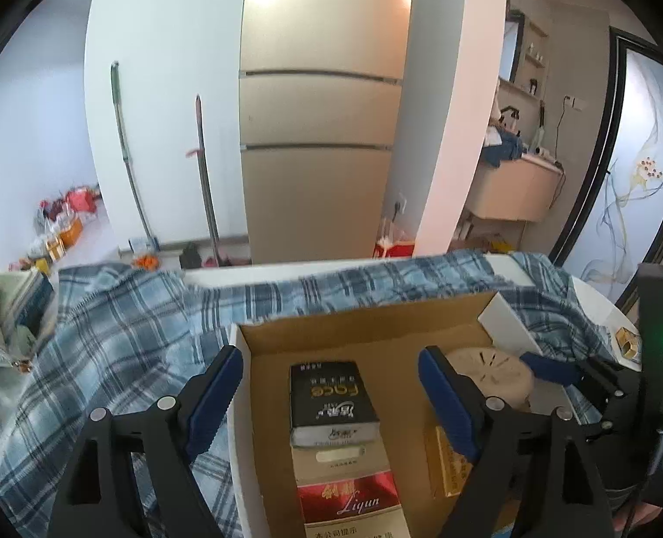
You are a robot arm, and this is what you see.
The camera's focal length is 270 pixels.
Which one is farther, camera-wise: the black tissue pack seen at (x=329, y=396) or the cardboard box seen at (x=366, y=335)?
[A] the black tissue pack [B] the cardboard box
[B]
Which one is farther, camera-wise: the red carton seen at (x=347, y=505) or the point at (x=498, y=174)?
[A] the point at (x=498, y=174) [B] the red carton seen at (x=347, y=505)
[A]
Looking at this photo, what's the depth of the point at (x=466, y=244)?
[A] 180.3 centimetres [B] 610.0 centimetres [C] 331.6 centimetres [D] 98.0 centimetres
[A]
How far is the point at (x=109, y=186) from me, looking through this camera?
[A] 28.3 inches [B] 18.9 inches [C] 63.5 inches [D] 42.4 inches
[D]
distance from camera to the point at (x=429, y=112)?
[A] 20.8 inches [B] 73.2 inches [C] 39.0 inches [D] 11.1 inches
[C]
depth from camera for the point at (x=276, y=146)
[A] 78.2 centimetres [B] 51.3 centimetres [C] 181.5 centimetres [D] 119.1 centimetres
[A]
